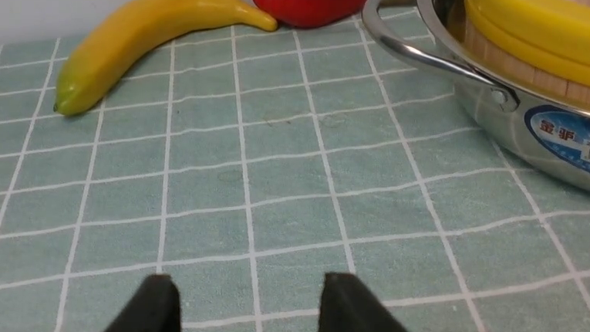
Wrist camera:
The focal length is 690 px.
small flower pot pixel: small flower pot not visible
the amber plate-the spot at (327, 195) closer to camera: not found
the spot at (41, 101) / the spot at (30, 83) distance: 1.2 inches
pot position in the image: (547, 120)
